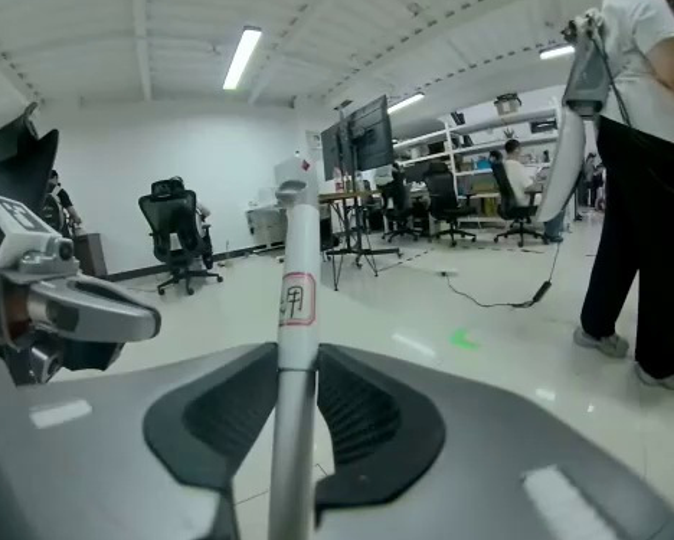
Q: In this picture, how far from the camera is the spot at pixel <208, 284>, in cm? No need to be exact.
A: 202 cm
